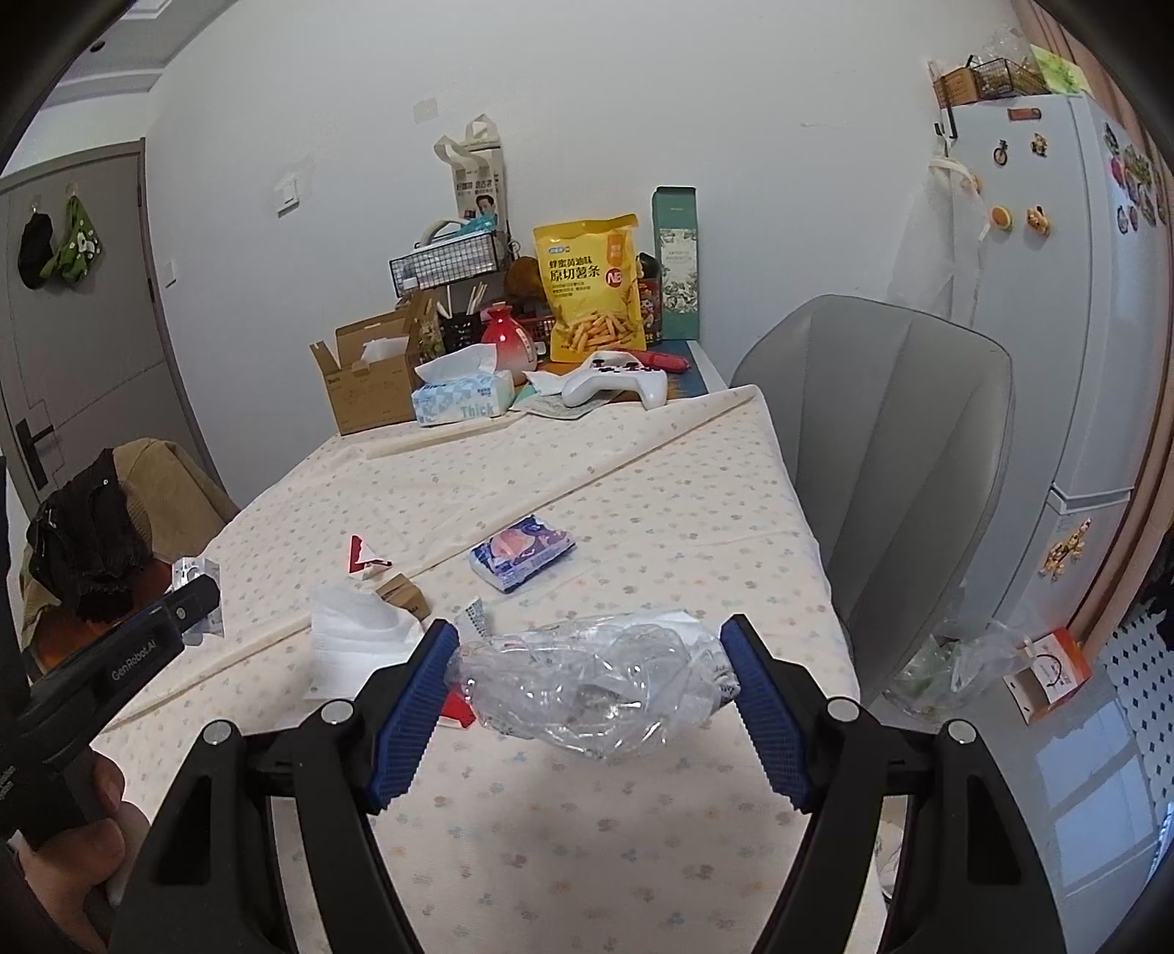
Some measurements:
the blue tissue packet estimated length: 73 mm.
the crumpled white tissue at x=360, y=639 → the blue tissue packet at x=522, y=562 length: 135 mm.
